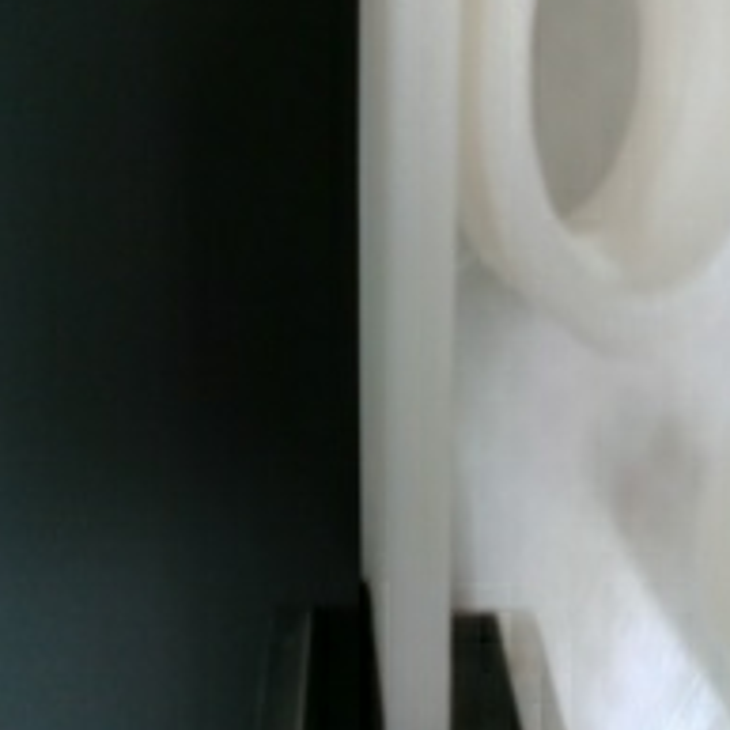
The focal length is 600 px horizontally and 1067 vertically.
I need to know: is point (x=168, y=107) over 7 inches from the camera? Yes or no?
no
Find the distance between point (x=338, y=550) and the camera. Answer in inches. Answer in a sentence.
Point (x=338, y=550) sits about 4.4 inches away.
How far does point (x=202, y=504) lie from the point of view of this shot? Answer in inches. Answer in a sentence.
I'd estimate 4.3 inches.
